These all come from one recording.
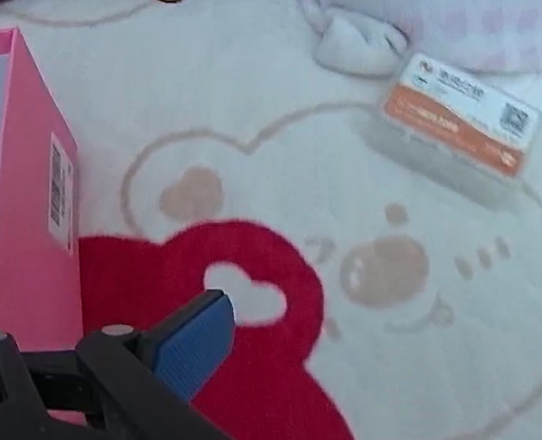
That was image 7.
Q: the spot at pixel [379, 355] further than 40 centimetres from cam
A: No
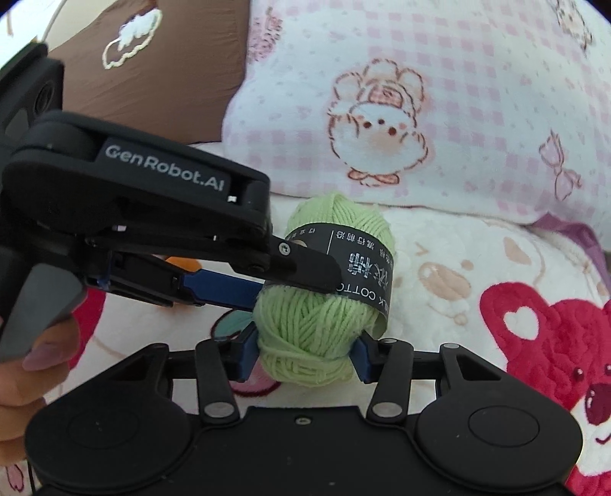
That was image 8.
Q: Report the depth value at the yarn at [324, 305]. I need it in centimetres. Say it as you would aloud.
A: Eleven centimetres
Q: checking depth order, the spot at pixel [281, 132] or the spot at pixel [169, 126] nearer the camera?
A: The spot at pixel [281, 132]
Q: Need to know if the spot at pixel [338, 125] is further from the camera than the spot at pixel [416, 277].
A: Yes
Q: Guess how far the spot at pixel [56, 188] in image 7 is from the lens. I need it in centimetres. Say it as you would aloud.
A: Twenty-three centimetres
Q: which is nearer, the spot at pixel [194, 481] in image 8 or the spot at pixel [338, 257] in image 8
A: The spot at pixel [194, 481] in image 8
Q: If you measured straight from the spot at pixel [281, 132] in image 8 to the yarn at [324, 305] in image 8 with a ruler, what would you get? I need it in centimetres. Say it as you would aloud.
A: Eighteen centimetres
